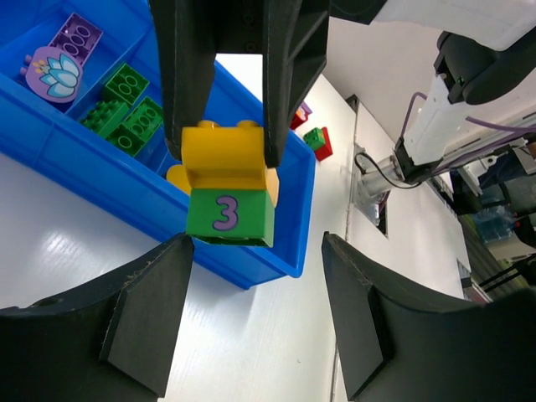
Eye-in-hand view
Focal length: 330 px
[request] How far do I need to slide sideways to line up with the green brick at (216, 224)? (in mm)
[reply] left by 15 millimetres
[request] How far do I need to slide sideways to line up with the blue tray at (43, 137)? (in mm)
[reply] left by 164 millimetres
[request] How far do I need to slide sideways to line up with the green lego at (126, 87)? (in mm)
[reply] left by 148 millimetres
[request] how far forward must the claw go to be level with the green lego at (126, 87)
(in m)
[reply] 0.240 metres
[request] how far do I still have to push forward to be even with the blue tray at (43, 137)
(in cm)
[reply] 11.5 centimetres
